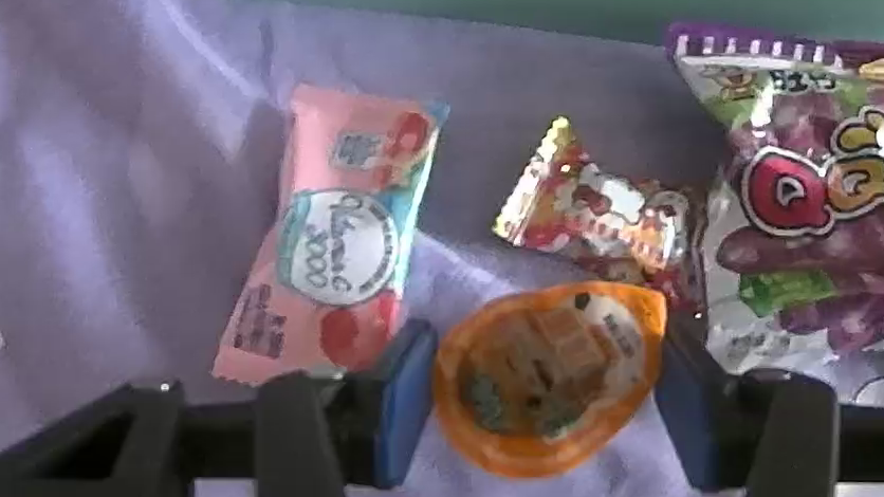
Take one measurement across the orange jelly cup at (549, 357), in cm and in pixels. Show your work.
Actual span ≈ 3.4 cm
Opposite edges: (542, 289), (562, 474)
Span in the image = √((562 - 542)² + (474 - 289)²) = 186 px
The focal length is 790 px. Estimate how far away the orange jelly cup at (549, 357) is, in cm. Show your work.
Distance from the camera = focal length · actual span / span in the image = 790 · 3.4 / 186 = 14.4 cm
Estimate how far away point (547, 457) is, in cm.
13.2
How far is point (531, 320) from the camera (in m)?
0.139
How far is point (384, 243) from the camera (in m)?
0.176
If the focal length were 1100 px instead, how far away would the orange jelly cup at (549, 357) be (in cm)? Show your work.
Distance from the camera = focal length · actual span / span in the image = 1100 · 3.4 / 186 = 20.1 cm
